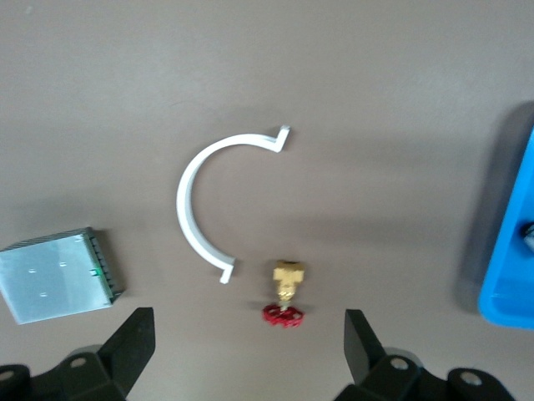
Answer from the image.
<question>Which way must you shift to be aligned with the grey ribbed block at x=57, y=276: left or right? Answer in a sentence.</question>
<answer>Relative to the gripper, the grey ribbed block at x=57, y=276 is on the left.</answer>
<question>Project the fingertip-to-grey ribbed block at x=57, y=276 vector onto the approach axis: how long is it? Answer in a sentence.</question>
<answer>The remaining forward travel before the fingers are even with the grey ribbed block at x=57, y=276 is 22.0cm.</answer>
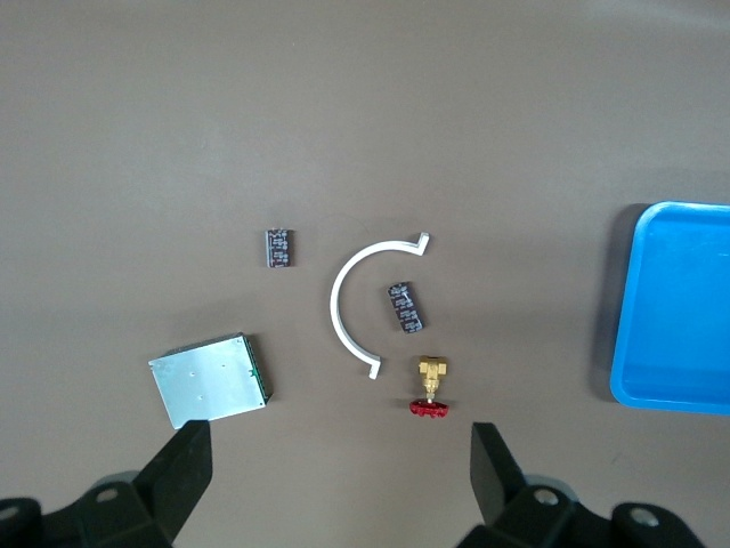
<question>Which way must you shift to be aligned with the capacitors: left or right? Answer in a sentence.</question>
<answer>Relative to the gripper, the capacitors are on the left.</answer>
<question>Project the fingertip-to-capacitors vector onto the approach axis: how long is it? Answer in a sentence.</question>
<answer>The remaining forward travel before the fingers are even with the capacitors is 39.6cm.</answer>
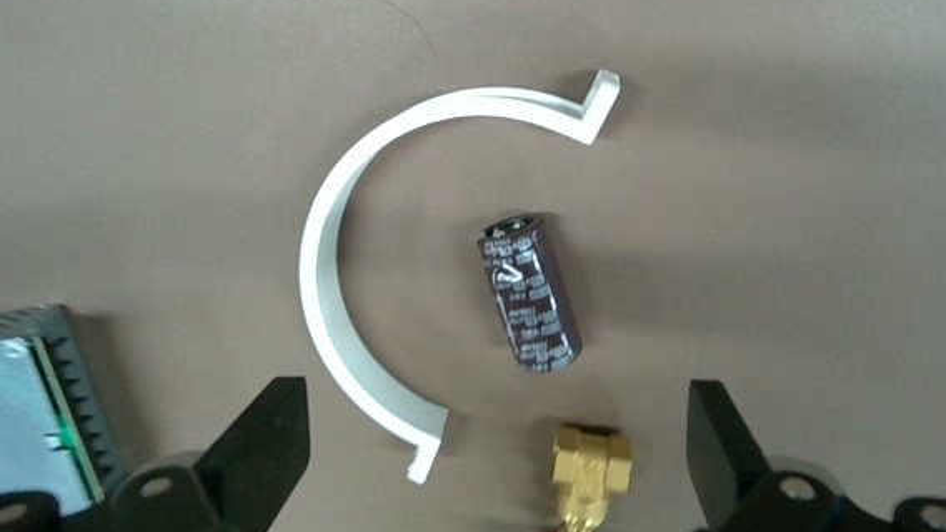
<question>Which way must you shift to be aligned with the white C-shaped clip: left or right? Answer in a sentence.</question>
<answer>Relative to the gripper, the white C-shaped clip is on the left.</answer>
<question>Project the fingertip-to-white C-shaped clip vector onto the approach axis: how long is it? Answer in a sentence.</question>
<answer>The remaining forward travel before the fingers are even with the white C-shaped clip is 11.3cm.</answer>
